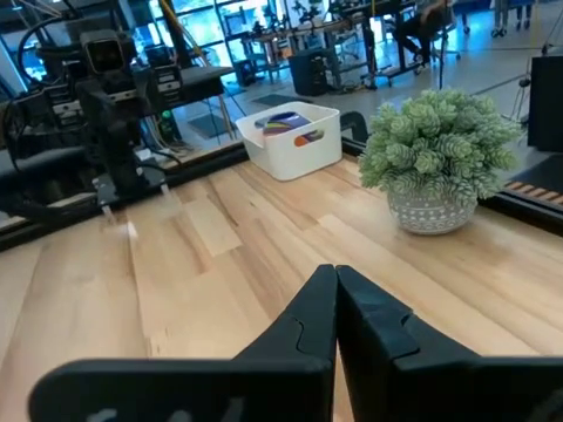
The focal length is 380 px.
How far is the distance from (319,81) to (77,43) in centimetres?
498.2

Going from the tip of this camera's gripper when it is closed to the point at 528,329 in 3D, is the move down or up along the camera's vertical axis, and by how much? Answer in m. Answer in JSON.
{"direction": "down", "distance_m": 0.070}

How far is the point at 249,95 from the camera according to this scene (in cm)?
533.4

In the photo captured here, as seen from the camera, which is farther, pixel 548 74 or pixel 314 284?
pixel 548 74

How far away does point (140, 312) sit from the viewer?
41.5cm

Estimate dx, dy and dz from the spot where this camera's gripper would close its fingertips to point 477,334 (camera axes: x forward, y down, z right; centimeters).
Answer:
(17.2, 7.6, 13.4)

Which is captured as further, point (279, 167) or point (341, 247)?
point (279, 167)

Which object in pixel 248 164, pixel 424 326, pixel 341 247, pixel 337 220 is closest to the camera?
pixel 424 326

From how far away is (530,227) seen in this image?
14.75 inches

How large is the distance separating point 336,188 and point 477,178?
0.25 meters

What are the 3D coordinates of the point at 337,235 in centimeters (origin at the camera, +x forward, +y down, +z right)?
(45.5, 2.9, 6.8)

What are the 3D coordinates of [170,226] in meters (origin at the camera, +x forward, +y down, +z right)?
(0.592, 0.024, -0.169)

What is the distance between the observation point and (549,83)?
209.8 centimetres

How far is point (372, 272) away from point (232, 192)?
13.32 inches

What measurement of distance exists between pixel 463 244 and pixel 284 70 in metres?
5.40

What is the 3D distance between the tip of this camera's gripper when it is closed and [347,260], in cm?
30.3

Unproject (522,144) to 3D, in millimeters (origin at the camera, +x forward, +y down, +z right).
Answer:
(2520, -459, 1667)

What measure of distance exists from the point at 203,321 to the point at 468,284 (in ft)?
0.82

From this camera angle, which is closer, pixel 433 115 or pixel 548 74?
pixel 433 115

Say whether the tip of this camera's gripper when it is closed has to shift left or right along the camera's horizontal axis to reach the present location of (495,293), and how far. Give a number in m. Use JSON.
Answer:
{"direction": "right", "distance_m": 0.166}

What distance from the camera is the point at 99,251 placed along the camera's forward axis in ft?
1.88

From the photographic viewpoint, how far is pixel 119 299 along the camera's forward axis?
17.56 inches

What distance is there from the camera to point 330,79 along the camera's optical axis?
5.23 metres

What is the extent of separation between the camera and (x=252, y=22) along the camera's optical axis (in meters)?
5.10

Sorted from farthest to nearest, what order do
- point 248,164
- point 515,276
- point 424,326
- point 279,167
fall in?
point 248,164 → point 279,167 → point 515,276 → point 424,326

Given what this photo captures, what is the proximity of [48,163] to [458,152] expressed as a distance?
98.7 cm

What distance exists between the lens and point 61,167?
3.254ft
